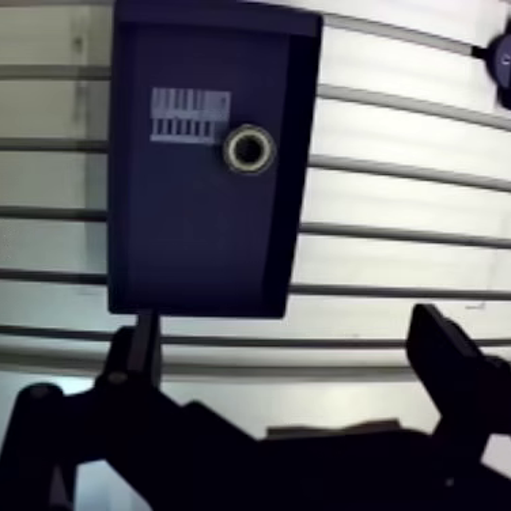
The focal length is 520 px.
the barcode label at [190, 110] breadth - 3.5 centimetres
